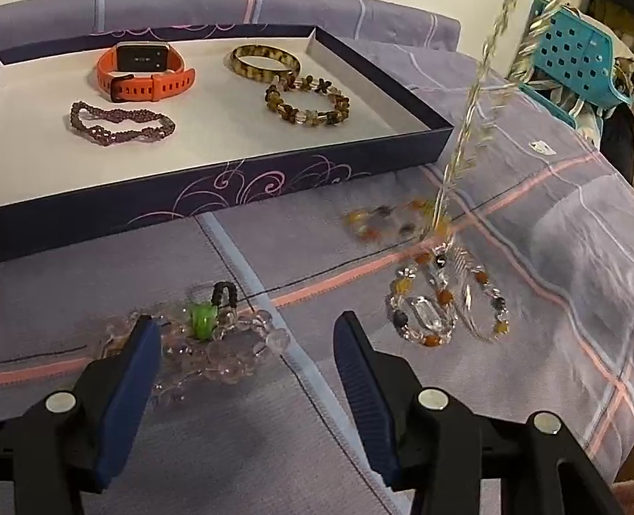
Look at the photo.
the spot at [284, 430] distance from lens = 14.0 centimeters
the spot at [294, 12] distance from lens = 41.2 centimeters
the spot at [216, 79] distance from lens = 28.7 centimeters
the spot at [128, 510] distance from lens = 10.3 centimeters
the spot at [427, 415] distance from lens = 7.9 centimeters
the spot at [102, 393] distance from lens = 7.7 centimeters
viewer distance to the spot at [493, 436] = 7.9 centimeters
